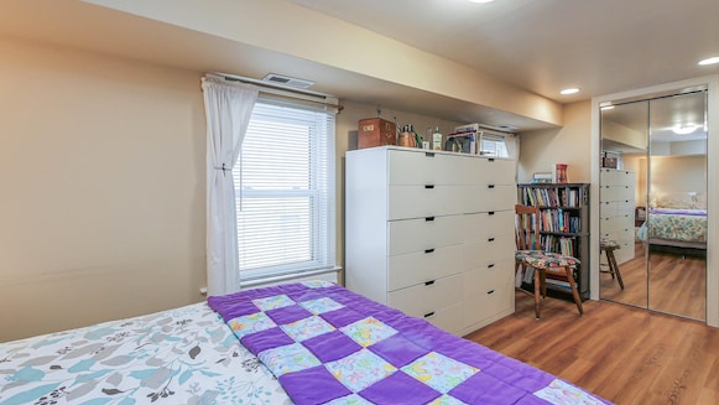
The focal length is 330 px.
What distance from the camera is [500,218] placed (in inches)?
126

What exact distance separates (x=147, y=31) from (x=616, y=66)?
11.0ft

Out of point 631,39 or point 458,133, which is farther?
point 458,133

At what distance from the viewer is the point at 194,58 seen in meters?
1.85

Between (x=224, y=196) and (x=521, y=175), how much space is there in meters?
3.81

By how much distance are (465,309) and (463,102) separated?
178 centimetres

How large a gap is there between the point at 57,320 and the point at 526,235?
4024 mm

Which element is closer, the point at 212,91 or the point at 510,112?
the point at 212,91

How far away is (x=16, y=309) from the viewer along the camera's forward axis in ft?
5.34

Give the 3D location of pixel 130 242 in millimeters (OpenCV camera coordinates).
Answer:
(-1314, 226, 1893)

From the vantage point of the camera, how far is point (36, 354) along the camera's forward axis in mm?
1189

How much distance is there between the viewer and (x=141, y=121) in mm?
1902

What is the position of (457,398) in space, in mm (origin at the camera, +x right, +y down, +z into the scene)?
(273, 547, 944)

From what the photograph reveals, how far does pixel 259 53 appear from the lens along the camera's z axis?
70.6 inches

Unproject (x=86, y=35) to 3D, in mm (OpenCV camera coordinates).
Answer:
(-1312, -802, 1556)

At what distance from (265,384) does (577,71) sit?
3.27m

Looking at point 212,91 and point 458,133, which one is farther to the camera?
point 458,133

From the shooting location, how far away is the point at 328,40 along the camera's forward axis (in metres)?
1.94

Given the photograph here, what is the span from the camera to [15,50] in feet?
5.21

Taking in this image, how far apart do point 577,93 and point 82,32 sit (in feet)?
13.5

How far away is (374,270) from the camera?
8.05ft

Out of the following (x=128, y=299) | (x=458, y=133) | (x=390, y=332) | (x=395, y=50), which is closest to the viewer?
(x=390, y=332)

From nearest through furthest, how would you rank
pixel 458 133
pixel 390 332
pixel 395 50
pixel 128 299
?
pixel 390 332, pixel 128 299, pixel 395 50, pixel 458 133
